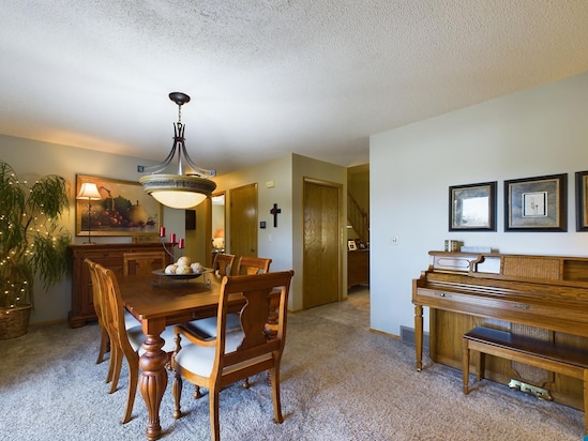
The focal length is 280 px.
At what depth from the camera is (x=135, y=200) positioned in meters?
4.18

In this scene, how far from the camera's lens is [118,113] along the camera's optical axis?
272 cm

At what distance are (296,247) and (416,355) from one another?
209 cm

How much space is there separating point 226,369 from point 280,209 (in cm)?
299

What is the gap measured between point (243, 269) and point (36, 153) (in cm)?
312

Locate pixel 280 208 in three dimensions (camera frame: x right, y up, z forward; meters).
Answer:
(-0.24, 0.19, 4.36)

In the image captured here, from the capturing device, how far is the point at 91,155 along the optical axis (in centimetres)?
380

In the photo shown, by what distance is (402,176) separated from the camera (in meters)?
3.27

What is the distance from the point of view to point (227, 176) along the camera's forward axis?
5539mm

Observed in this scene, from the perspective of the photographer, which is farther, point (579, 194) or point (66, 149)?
point (66, 149)

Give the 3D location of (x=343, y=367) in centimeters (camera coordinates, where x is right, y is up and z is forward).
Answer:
(42, -131, 251)

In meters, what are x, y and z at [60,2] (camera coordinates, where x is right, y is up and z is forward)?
(-1.21, 1.12, 1.38)

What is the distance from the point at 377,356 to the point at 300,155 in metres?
2.87

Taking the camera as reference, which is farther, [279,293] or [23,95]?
[23,95]

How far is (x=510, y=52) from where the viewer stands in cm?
198

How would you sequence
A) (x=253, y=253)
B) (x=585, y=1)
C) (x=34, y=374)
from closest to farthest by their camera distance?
(x=585, y=1) < (x=34, y=374) < (x=253, y=253)

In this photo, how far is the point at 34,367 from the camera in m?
2.28

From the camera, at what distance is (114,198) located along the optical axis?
156 inches

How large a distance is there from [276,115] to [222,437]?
2.68 metres

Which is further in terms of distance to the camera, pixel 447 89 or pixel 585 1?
pixel 447 89

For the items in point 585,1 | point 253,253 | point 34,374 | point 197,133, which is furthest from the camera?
point 253,253

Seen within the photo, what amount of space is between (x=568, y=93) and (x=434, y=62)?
1.18 meters

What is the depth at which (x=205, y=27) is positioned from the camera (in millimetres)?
1609
